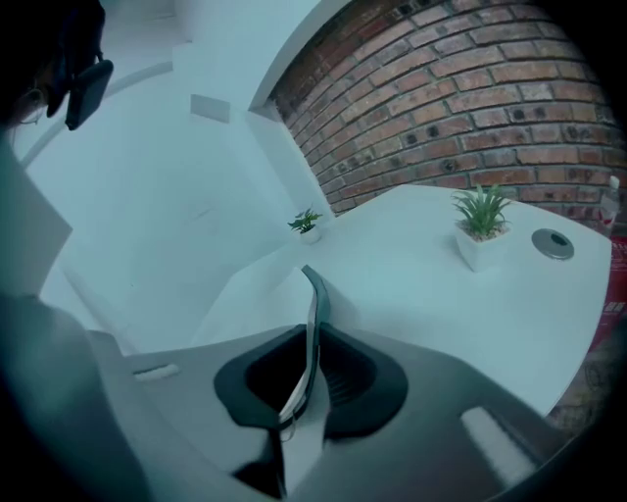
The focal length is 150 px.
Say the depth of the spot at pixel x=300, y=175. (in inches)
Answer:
About 29.3 inches.
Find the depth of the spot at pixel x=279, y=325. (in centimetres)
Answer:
About 19.9 centimetres.
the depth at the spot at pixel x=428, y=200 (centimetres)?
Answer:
About 30.9 centimetres.
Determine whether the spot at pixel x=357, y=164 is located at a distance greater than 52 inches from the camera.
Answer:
No.
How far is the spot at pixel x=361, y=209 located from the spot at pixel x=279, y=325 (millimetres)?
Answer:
About 432 millimetres.
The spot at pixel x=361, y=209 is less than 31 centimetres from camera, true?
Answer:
No.
